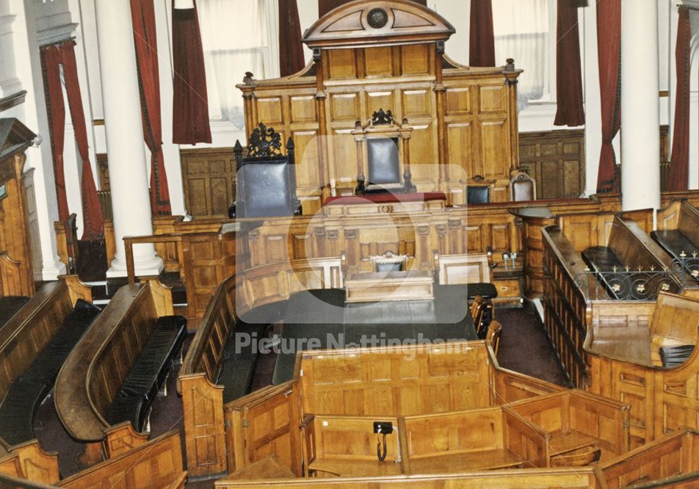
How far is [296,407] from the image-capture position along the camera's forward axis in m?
7.56

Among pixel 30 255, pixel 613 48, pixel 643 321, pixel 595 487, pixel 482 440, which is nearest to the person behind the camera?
pixel 595 487

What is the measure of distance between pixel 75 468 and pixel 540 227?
19.0 feet

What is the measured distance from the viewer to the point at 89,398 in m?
7.15

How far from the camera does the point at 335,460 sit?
6999 mm

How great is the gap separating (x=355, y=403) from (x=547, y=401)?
5.98 feet

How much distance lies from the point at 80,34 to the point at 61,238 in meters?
4.29

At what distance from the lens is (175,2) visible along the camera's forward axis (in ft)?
45.7

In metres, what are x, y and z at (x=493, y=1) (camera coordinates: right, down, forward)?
(2.27, -3.83, 15.33)

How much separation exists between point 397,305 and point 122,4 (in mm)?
5316

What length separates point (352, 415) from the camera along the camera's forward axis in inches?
275

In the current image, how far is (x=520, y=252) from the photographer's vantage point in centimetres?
1135

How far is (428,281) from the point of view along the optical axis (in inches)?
355

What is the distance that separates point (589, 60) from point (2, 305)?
9.52 m

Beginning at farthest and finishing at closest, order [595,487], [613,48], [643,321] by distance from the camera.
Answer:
1. [613,48]
2. [643,321]
3. [595,487]

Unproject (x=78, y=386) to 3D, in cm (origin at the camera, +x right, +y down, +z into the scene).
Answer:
(-208, 109, 744)

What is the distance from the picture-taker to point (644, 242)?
9704 millimetres

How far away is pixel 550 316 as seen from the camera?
33.3ft

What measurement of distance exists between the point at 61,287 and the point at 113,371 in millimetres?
1887

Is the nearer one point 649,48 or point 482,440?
point 482,440

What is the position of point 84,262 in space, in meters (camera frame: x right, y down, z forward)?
(-3.55, 0.24, 13.06)

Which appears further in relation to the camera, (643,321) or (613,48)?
(613,48)

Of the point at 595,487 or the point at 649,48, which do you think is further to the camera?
the point at 649,48
